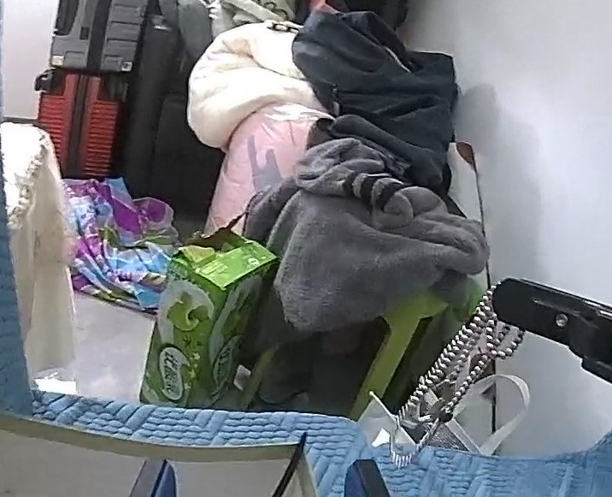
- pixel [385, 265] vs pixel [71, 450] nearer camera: pixel [71, 450]
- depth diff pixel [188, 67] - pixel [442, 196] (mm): 430
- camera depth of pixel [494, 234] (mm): 1054
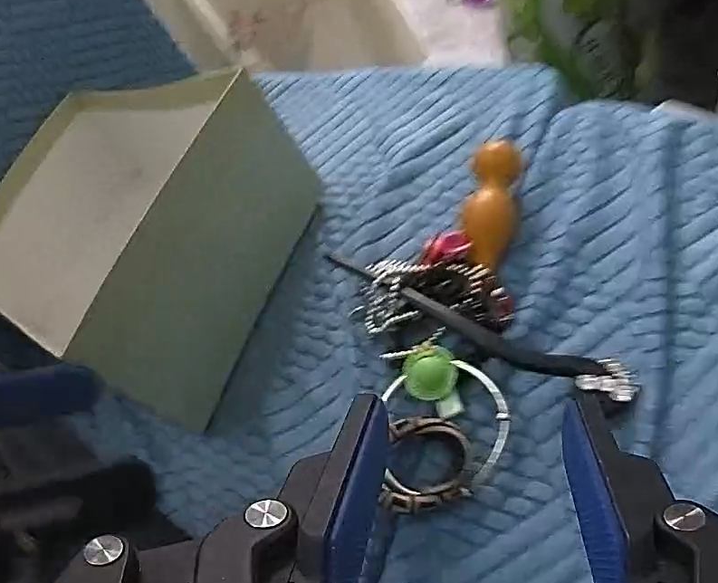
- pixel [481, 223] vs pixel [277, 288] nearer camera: pixel [481, 223]
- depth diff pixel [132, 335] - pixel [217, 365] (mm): -53
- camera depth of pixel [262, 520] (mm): 81
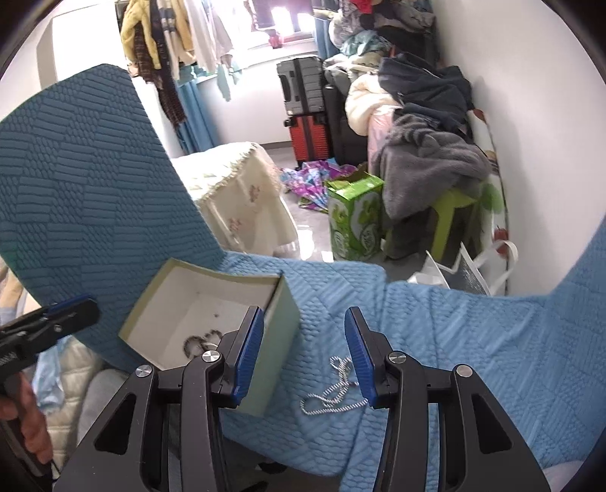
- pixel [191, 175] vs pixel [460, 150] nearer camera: pixel [460, 150]
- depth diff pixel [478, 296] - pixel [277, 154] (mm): -1730
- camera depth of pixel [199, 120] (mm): 1889
